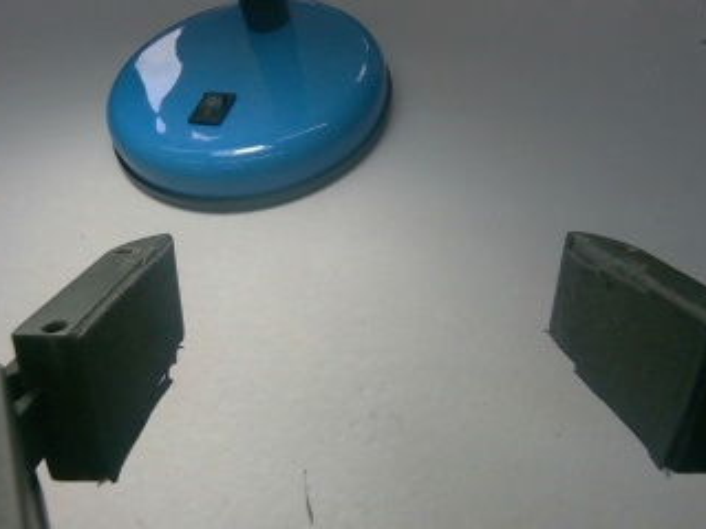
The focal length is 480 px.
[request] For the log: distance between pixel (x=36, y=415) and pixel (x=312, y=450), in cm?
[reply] 9.8 centimetres
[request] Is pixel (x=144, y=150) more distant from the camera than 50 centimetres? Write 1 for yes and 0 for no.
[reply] 0
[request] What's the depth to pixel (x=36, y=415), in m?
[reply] 0.064 metres
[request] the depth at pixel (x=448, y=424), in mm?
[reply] 151 millimetres
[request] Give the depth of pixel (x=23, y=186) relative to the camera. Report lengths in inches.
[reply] 9.0 inches
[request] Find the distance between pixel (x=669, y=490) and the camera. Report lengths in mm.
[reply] 137 millimetres
